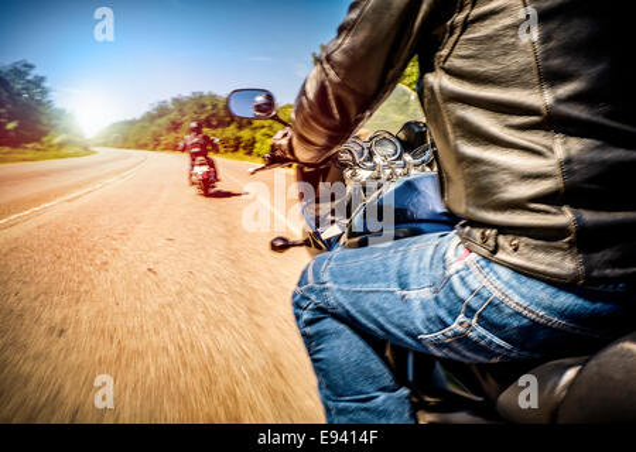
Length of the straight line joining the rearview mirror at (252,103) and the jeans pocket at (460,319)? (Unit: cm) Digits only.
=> 81.5
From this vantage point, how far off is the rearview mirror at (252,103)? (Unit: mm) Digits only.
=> 1051
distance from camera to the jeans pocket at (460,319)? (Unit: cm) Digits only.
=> 68.6
